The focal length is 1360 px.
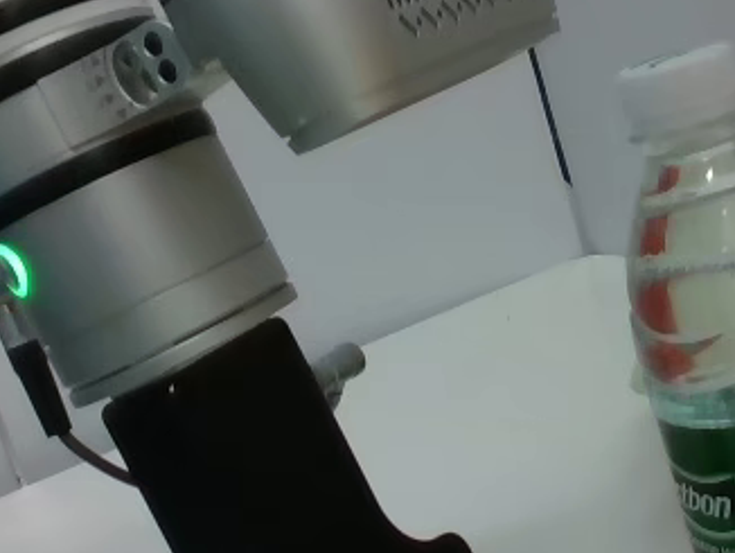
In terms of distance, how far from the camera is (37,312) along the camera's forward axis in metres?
0.278

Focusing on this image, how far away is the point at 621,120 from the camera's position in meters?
0.859

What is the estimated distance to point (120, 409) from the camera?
0.278 meters

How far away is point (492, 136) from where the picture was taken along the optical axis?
920 millimetres

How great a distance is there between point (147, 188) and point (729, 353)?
0.168m

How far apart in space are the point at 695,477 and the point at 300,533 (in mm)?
145

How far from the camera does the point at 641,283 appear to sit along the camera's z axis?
1.229 feet

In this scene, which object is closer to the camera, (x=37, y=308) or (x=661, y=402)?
(x=37, y=308)

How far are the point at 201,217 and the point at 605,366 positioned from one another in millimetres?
464

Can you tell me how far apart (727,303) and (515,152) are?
0.579 meters

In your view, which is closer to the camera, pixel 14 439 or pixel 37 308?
pixel 37 308

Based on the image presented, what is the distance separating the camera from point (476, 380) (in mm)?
750

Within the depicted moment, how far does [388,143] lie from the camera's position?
898 millimetres

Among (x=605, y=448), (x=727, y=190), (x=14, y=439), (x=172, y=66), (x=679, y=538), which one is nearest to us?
(x=172, y=66)

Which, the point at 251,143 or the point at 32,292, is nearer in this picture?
the point at 32,292

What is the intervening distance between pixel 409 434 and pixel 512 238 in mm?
269

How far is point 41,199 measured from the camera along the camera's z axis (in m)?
0.268

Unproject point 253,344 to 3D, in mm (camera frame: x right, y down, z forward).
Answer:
(-23, 14, 278)

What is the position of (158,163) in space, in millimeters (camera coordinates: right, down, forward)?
(-41, -22, 273)

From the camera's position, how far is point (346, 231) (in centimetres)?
89.7

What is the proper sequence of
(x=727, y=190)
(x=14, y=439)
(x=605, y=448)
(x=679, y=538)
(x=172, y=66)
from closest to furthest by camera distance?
(x=172, y=66)
(x=727, y=190)
(x=679, y=538)
(x=605, y=448)
(x=14, y=439)

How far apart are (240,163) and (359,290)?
0.379ft

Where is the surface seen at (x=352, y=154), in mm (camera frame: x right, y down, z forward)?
(-9, -80, 892)
